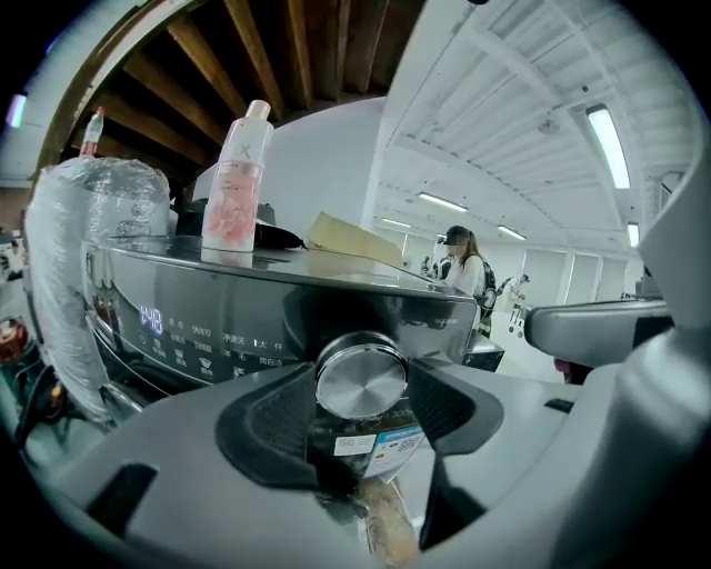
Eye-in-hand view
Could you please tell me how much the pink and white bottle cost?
Sorry, I can't tell its price from the photo.

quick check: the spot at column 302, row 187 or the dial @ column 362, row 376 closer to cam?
dial @ column 362, row 376

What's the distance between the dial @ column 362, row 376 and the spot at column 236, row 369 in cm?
9.1

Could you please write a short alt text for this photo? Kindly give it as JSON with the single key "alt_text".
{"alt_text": "Fisheye view of a gripper in front of a dark appliance with a round silver knob and a pink and white bottle on top, in a bright white room."}

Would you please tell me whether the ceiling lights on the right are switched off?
No, they're lit.

